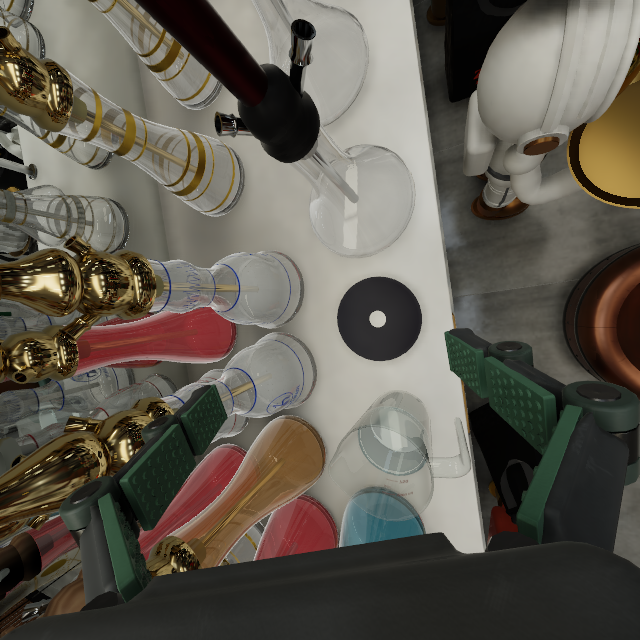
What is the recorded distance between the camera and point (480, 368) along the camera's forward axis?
12.6 centimetres

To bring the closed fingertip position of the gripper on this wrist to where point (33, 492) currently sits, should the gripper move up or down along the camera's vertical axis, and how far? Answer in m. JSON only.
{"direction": "down", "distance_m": 0.097}

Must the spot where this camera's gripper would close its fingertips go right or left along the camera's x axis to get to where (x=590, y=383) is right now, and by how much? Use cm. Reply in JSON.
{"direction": "right", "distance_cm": 7.6}

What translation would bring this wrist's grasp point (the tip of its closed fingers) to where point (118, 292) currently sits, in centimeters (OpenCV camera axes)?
(-20.5, -6.1, 10.7)

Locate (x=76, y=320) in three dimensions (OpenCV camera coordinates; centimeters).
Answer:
(-23.6, 0.0, 26.9)

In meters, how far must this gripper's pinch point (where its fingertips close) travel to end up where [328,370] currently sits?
0.382

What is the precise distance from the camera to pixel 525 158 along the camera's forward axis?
63.7 cm

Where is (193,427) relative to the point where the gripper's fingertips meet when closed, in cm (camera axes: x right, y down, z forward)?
(-7.0, 2.1, -2.5)

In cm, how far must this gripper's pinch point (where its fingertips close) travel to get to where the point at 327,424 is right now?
42.5

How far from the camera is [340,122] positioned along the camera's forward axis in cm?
49.4

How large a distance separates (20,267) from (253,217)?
41.2cm

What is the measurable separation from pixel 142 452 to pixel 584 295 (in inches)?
47.29

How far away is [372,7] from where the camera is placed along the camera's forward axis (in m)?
0.458

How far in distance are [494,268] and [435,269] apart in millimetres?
826

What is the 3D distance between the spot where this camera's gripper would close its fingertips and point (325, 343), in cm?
37.5

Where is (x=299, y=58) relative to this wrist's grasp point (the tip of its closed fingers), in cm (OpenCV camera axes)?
(-2.0, -21.7, 2.8)

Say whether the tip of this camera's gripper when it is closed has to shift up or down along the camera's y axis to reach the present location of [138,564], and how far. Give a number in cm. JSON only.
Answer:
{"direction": "down", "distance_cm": 2.8}

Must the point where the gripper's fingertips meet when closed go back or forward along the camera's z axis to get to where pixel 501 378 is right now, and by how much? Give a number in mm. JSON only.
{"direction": "back", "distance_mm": 60}

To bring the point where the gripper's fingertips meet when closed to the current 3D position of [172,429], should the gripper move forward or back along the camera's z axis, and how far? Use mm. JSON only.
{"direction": "back", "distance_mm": 39}

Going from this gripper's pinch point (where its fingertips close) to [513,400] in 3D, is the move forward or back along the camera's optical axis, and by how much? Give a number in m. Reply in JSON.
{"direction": "back", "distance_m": 0.065}
